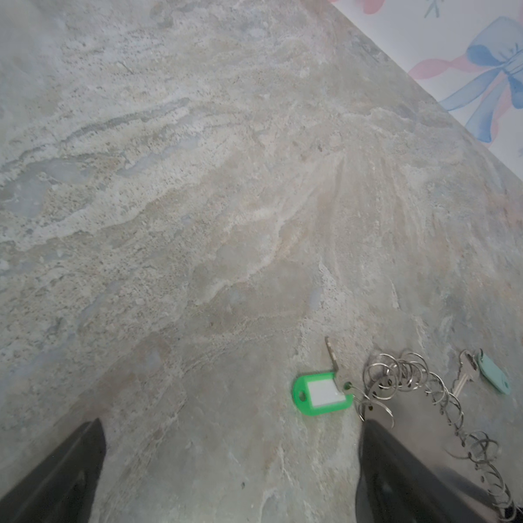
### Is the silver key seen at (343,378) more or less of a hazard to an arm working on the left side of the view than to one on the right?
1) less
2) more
1

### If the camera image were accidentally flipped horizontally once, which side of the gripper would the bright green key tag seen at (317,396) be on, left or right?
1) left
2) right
1

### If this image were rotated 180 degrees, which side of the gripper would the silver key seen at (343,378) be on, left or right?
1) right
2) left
2

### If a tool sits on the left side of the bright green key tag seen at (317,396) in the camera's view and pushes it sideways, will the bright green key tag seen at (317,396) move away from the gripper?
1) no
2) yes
2

